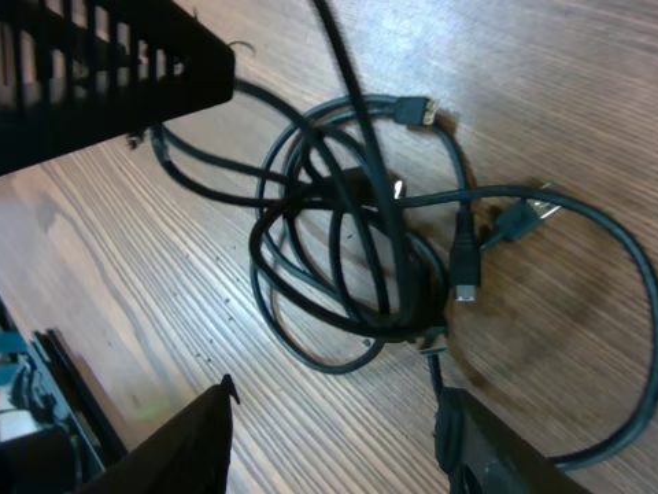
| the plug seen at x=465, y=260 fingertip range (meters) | 0.142 |
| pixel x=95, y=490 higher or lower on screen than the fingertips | lower |
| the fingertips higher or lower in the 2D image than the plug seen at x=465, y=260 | lower |
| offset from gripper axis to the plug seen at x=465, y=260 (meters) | right: 0.061 and down: 0.026 |
